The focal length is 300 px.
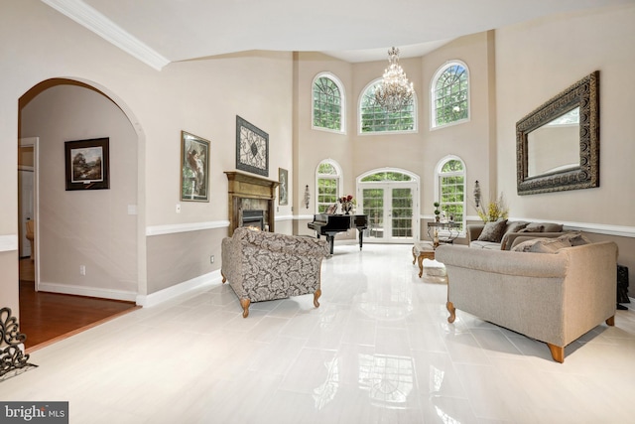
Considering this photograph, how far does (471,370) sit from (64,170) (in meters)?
4.81

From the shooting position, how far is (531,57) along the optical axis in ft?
17.6

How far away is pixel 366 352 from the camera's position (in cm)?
231

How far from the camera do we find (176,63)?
385cm

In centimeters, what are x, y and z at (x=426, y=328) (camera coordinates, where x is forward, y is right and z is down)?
(278, 100, 107)

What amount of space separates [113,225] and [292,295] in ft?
7.57

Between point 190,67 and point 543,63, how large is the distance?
18.2ft

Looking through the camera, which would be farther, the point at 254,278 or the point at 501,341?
the point at 254,278

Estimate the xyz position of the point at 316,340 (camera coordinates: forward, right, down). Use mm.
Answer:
(2514, -12, 1067)

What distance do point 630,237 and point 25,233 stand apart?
10.2 m

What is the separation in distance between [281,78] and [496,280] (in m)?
6.68

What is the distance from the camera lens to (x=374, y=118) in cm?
920

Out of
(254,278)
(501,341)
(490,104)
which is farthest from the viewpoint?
(490,104)

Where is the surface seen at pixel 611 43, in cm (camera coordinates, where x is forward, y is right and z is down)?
(351, 342, -196)

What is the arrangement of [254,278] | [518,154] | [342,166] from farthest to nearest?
[342,166] → [518,154] → [254,278]

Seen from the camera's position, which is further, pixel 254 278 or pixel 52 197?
pixel 52 197

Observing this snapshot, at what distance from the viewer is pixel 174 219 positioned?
12.6 ft

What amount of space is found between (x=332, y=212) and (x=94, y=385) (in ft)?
18.7

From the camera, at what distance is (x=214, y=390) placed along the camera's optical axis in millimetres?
1819

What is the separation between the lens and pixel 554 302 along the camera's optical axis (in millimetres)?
2135

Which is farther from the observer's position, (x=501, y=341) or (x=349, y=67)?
(x=349, y=67)

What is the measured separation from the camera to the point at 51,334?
2.64 m

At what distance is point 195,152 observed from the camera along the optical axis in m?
4.23
